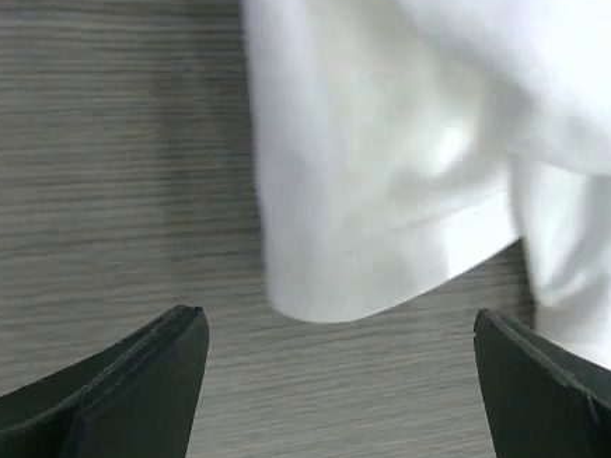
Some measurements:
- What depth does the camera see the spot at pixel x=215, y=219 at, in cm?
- 17.6 centimetres
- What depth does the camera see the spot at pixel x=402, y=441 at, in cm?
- 21.9 centimetres
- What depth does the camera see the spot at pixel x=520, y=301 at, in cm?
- 21.1 centimetres
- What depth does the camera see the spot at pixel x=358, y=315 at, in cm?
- 19.5 centimetres
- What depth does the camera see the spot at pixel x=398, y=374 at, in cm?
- 20.9 centimetres
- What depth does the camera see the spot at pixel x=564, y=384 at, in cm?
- 8.5 centimetres
